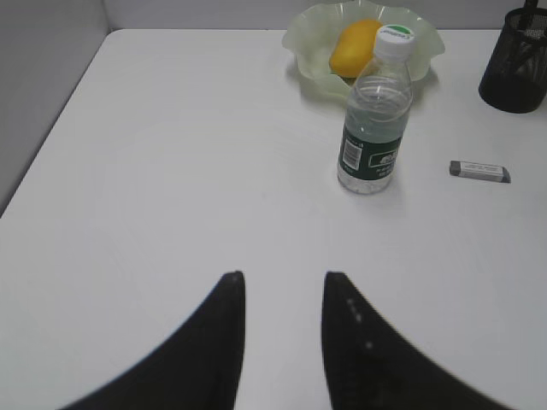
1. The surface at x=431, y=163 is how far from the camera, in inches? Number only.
19.0
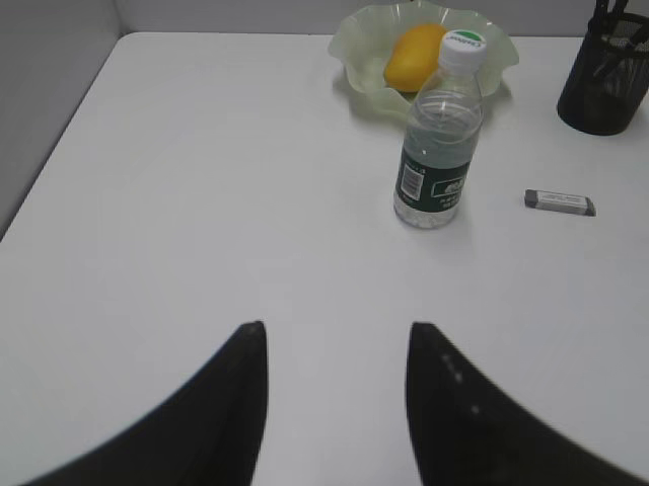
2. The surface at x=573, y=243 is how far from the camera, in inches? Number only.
17.6
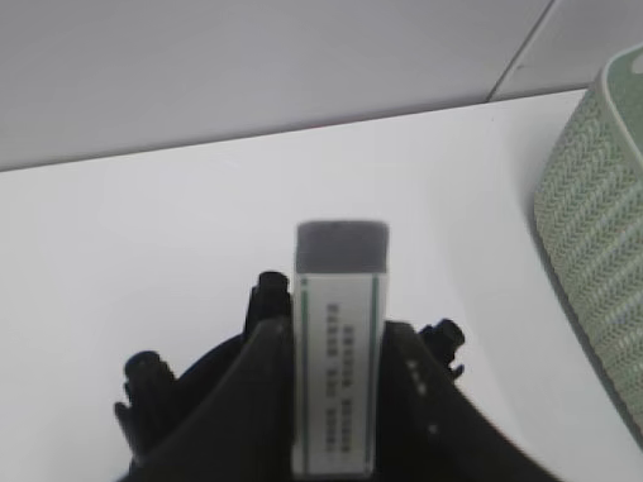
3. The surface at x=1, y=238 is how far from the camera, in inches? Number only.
10.3
